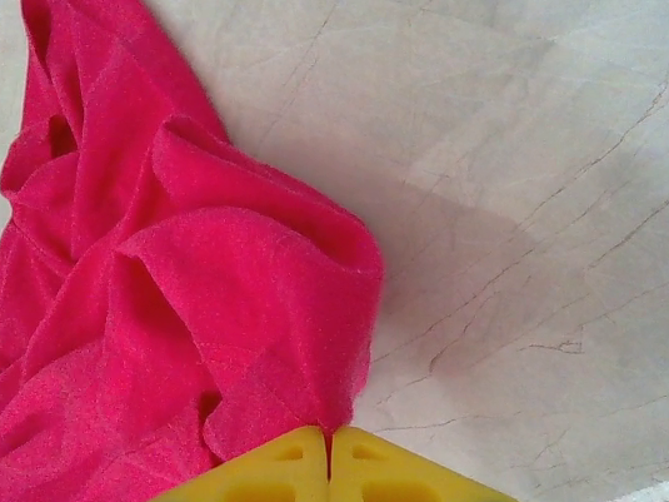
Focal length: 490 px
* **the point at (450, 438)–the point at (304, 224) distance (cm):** 10.9
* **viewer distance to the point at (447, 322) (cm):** 19.8
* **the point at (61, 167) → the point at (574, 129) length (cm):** 25.3
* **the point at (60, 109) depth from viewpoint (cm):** 28.9
